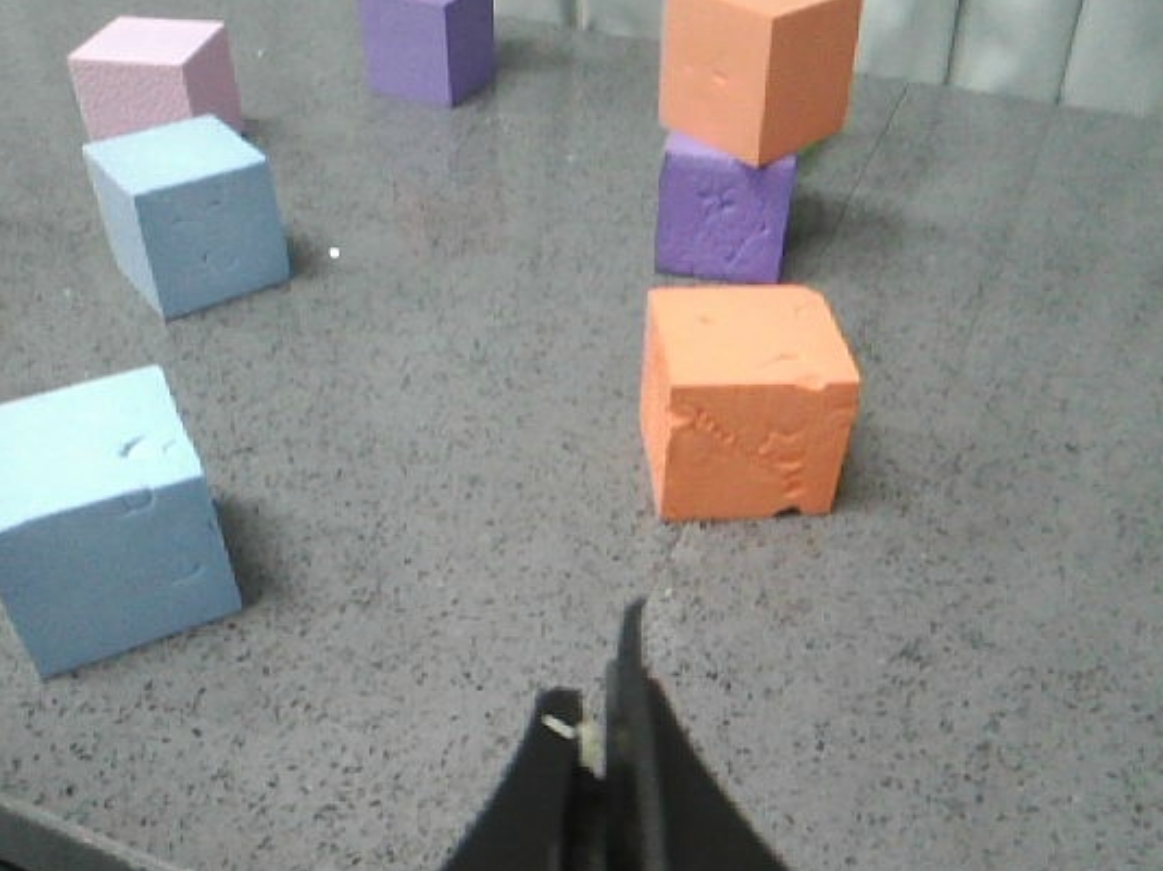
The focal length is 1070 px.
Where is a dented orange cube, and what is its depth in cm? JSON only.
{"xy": [751, 374], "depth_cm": 34.6}
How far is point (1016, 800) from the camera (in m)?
0.298
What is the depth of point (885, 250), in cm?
53.3
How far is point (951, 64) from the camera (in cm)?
69.1
